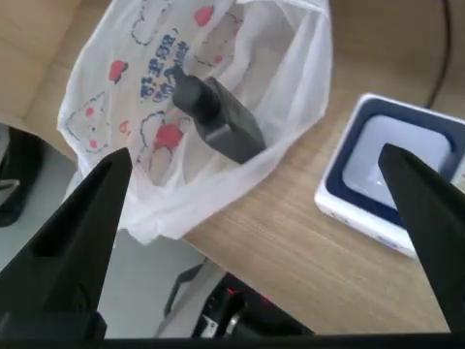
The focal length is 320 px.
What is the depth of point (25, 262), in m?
0.07
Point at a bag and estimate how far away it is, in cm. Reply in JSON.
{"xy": [255, 44], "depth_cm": 40.5}
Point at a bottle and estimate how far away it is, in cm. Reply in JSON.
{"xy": [227, 127], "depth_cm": 29.2}
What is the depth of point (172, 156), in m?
0.42
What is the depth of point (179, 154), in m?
0.42
